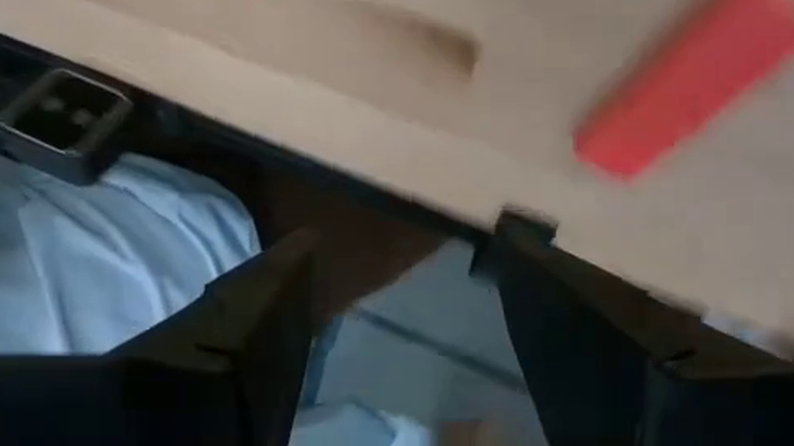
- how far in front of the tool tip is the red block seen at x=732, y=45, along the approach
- Looks like 6.3 cm.
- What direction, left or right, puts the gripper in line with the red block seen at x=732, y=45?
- Right, as far as I can tell.
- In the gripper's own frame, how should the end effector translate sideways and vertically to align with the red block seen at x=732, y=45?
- Move the gripper 10.0 cm to the right and 3.1 cm up.
